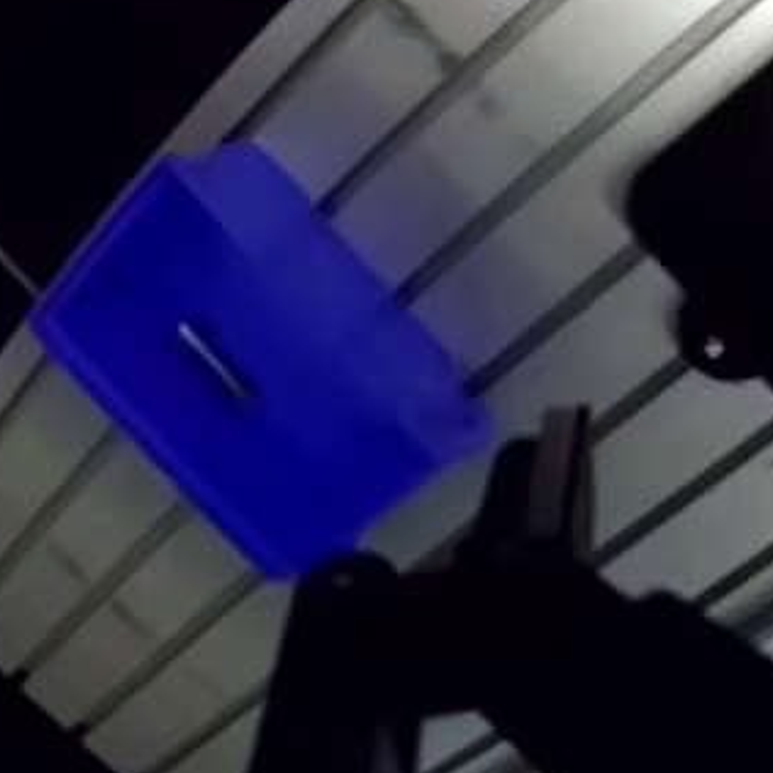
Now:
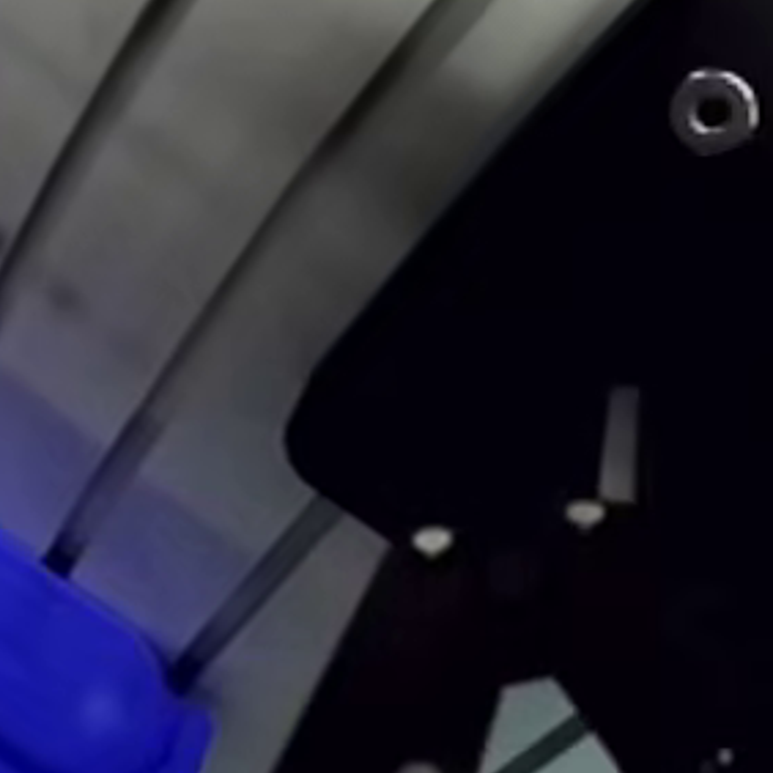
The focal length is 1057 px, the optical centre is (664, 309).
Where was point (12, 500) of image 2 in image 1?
[384, 244]
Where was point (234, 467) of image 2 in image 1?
[567, 229]
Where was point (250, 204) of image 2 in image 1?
[628, 64]
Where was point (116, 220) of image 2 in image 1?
[540, 61]
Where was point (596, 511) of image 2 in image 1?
on the gripper
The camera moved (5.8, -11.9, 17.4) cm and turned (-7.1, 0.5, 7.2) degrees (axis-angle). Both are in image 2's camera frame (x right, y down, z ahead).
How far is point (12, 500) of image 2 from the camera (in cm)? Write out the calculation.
Same point in image 1: (384, 244)
Lens distortion: too large to triangulate
Depth by eye ≈ 25.2 cm
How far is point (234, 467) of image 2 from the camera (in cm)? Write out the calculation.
Same point in image 1: (567, 229)
Lens distortion: too large to triangulate
Depth by eye ≈ 24.8 cm
